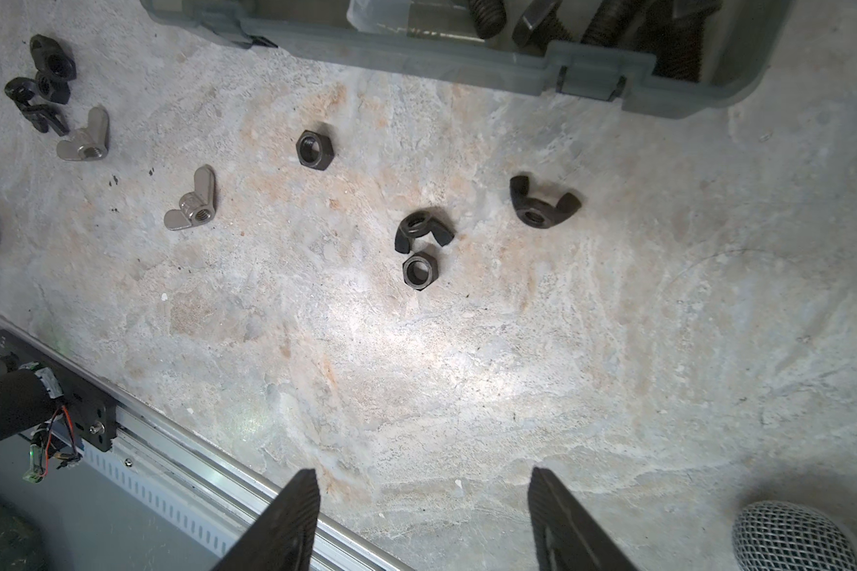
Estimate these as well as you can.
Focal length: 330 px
Turn this picture upside down. Is the glittery-handled microphone then on the left or right of the hex nut at column 314, row 148?
left

Nudging the glittery-handled microphone sideways with fingers on its right side in the camera's view: away from the gripper or toward the gripper?
toward the gripper

If you cropped rows off the top of the photo one at a time, which of the glittery-handled microphone or the hex nut at column 314, row 148 would disappear first?
the hex nut

